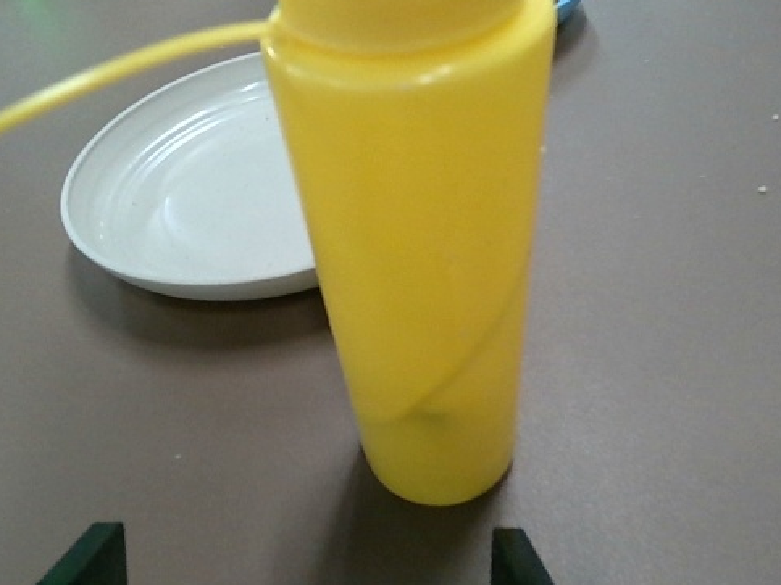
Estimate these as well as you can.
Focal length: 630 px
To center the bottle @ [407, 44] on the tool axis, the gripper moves 1.7 cm to the right and 10.5 cm up.
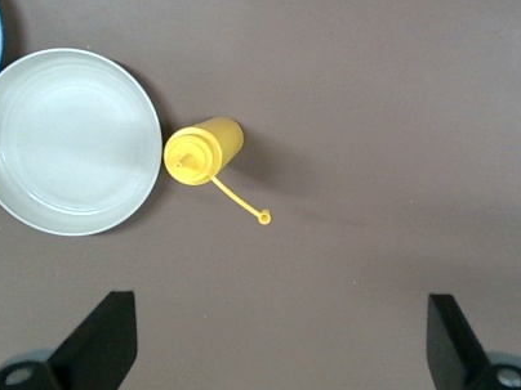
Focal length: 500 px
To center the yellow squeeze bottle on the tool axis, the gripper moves 8.4 cm to the left and 1.1 cm up.
